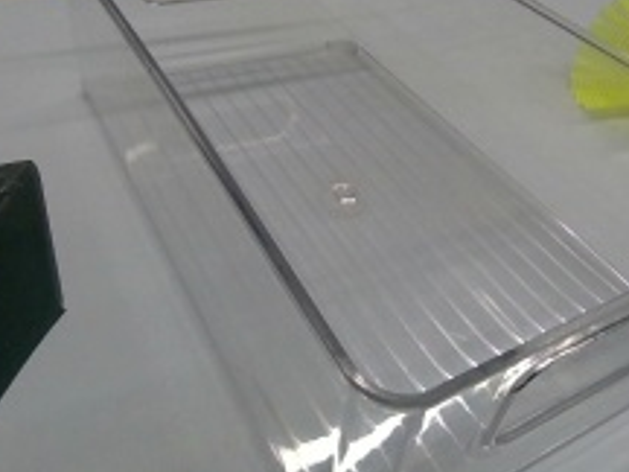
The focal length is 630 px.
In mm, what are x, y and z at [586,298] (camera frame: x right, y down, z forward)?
(102, 24, 233)

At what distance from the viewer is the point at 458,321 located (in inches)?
8.65

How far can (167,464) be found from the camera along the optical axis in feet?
0.569

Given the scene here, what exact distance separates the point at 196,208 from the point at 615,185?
20.6 cm

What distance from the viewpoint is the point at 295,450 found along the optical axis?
0.179 metres

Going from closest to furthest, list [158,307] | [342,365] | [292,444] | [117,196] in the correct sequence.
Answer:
1. [342,365]
2. [292,444]
3. [158,307]
4. [117,196]

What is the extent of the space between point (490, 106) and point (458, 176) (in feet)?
0.151

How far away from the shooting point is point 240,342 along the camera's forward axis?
0.206 metres

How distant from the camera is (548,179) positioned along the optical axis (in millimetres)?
287

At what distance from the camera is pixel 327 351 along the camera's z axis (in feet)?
0.363

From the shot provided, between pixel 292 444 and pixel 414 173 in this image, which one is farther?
pixel 414 173

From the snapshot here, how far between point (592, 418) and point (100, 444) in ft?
0.471

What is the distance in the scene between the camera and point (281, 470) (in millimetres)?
175

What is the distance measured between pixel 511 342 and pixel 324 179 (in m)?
0.105

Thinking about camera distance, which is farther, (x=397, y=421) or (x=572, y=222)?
(x=572, y=222)

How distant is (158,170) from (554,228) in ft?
0.530

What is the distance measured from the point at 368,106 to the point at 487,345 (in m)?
0.152

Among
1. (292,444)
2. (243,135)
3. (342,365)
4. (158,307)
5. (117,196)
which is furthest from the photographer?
(243,135)

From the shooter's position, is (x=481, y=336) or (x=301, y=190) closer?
(x=481, y=336)

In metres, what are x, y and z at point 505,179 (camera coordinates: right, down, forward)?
(0.087, -0.026, 0.284)

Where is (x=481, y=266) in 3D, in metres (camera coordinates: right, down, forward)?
(0.065, 0.012, 0.241)

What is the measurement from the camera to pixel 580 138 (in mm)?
271

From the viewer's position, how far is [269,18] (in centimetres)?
35.5
